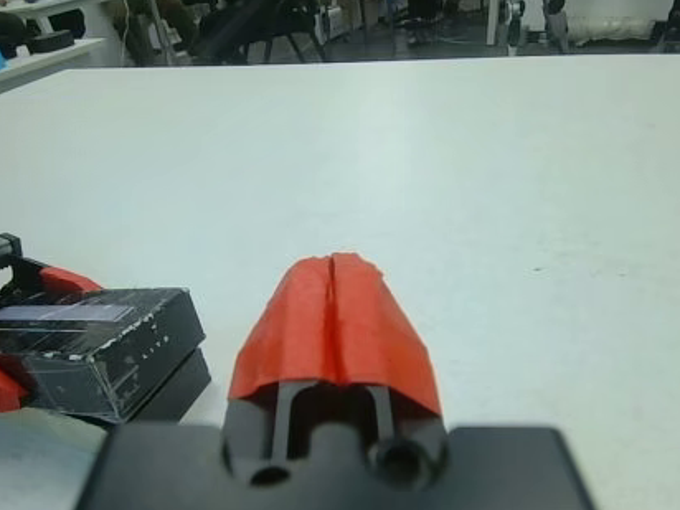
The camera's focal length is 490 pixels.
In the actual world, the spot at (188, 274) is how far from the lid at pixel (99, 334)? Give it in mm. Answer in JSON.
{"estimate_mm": 123}
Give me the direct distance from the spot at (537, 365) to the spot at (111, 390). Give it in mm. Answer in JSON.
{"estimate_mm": 163}
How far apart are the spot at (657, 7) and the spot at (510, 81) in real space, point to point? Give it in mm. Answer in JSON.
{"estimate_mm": 2434}
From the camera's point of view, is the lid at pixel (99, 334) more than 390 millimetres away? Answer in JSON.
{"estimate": false}
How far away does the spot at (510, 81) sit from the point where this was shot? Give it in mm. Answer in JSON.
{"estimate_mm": 567}
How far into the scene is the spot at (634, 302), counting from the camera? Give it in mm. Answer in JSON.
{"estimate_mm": 228}
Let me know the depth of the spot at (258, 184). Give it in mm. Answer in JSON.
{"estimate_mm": 400}
